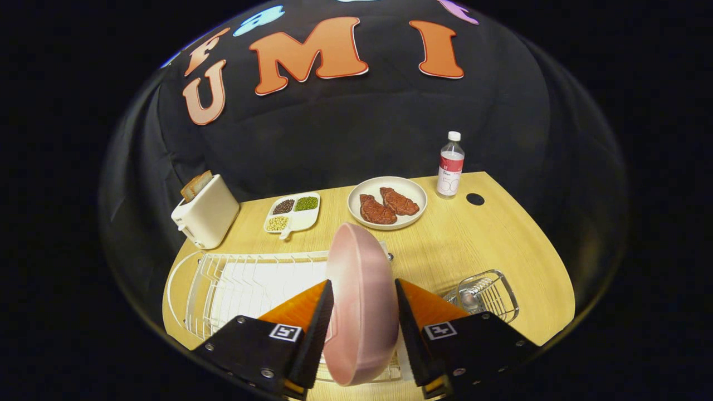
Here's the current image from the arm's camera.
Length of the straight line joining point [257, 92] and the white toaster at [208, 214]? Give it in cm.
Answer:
43.9 cm
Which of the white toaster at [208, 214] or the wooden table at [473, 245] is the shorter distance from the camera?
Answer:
The wooden table
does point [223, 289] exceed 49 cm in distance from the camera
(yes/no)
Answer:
No
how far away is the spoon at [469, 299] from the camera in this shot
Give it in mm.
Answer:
208 mm
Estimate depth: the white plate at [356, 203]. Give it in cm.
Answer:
46.6 cm
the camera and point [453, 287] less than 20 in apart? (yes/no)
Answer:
Yes
